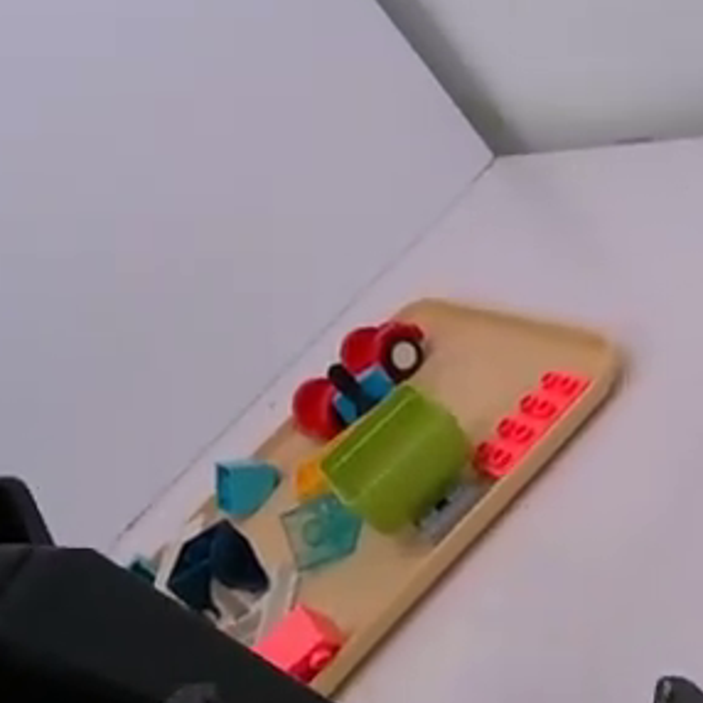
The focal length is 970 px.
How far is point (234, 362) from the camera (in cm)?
76.7
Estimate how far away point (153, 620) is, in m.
0.12
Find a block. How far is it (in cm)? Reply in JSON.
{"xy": [323, 529], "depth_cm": 49.7}
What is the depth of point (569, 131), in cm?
76.9
